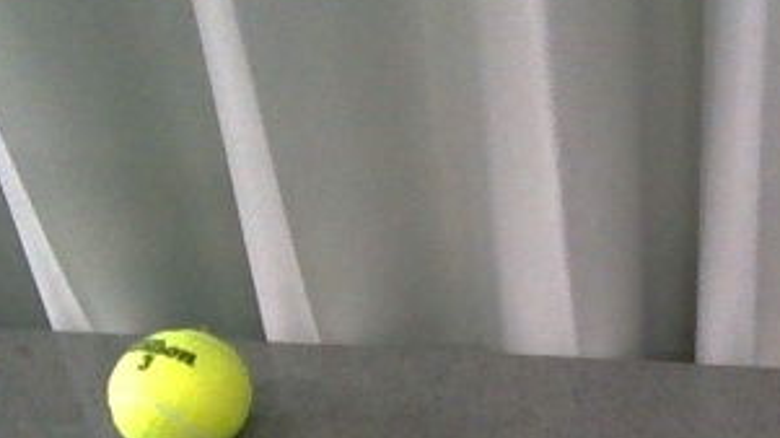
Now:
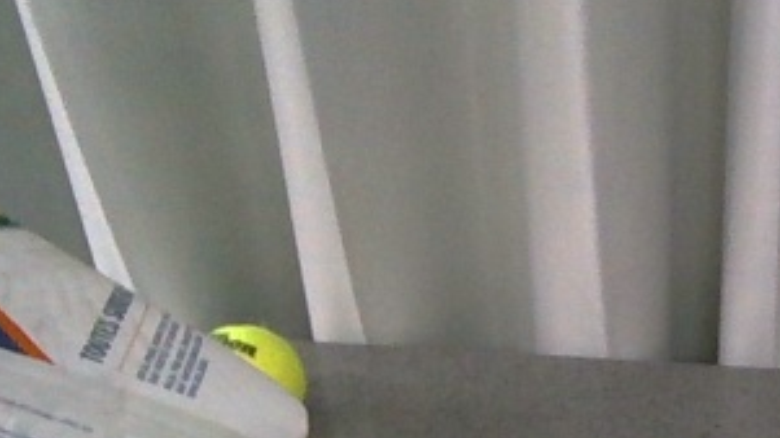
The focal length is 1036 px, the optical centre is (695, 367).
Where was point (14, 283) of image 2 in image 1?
moved
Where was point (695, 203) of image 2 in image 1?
[669, 193]
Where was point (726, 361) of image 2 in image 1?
[704, 358]
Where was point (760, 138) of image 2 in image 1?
[736, 124]
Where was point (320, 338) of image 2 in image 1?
[272, 338]
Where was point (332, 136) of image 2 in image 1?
[277, 124]
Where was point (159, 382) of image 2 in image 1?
moved
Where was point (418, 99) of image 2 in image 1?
[370, 84]
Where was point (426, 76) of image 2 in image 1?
[377, 59]
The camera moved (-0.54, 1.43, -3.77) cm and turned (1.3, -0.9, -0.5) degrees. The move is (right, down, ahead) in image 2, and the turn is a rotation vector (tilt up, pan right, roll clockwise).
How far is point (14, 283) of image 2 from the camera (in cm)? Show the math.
Same point in image 1: it moved, so can't triangulate
Depth by eye ≈ 33.1 cm
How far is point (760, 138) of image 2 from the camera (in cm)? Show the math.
Same point in image 1: (736, 124)
Lens distortion: small
Without the rotation = (736, 124) rotated by (-1.3, 0.9, 0.5) degrees = (754, 149)
Shift in y = 149 - 138 = 11 px
Pixels from centre = 149 - 367 = -218 px
Depth = (focal length × move down - pixels from centre × move ahead) / shift = (1036 × 1.43 - (-218) × (-3.77)) / 11 = (1481.48 - 821.86) / 11 = 659.62 / 11 = 60.0 cm
